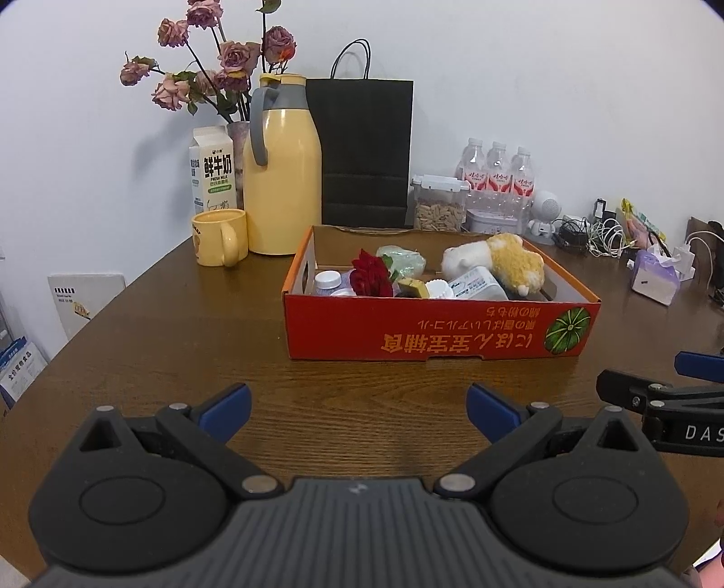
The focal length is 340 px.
Any idea how far the wooden table at (190,343) is from the plush toy at (513,262)?
15.0in
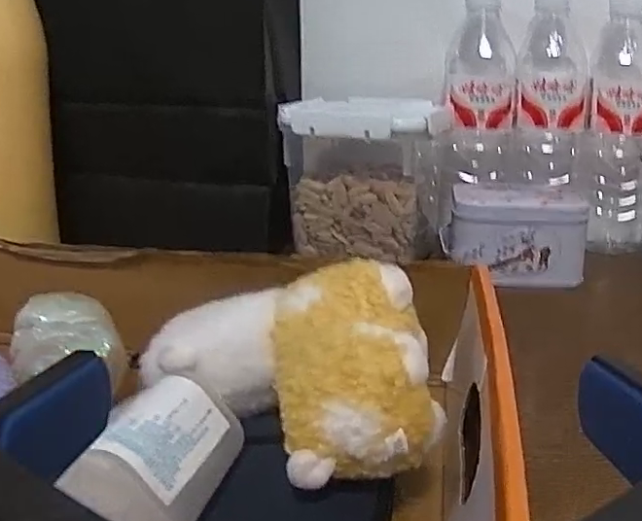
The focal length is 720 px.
Any idea how far the spot at pixel (262,479) is from the pale green packet at (63,327)?
5.0in
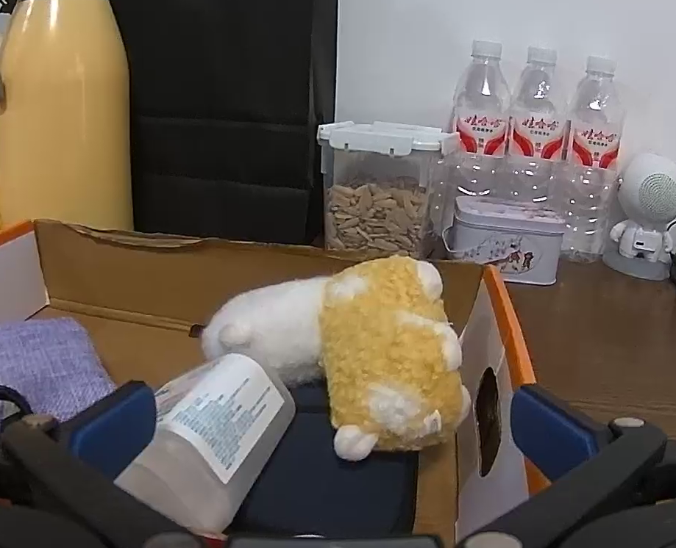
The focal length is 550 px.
Any idea how far the white-and-yellow plush toy at (379,352) is from the printed label at (217,437)?
2.7in
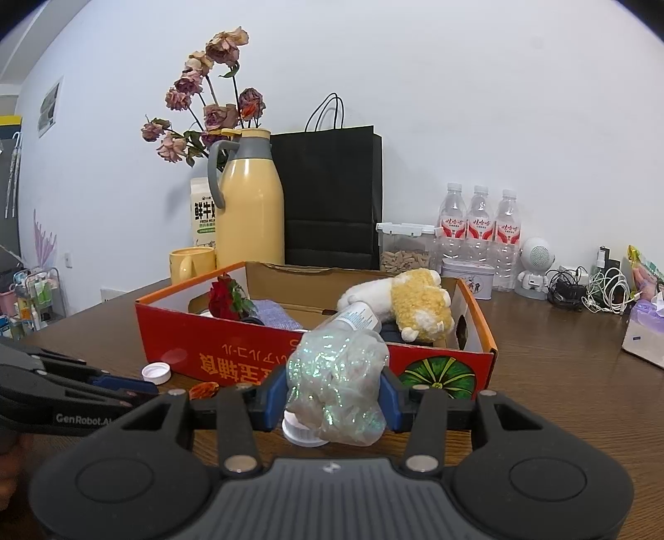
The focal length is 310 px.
Any idea how far the crumpled iridescent plastic wad at (336,386) is from the spot at pixel (304,363)?
0.7in
